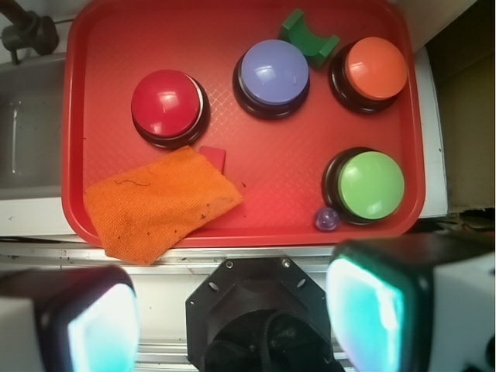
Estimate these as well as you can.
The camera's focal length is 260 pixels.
If the camera can't move and both are equally far away, which of the orange cloth at [159, 203] or the purple ball would need a more telephoto setting to fill the picture? the purple ball
Quick one: tapping the red button at [168, 107] to move it nearer the purple ball. right or left side, as seen in the image? left
Looking at a transparency of this image from its reverse side, is the purple ball to the right or left? left
Would a photo of the purple ball taken from the same distance as one of the orange cloth at [159, 203] show it smaller? yes
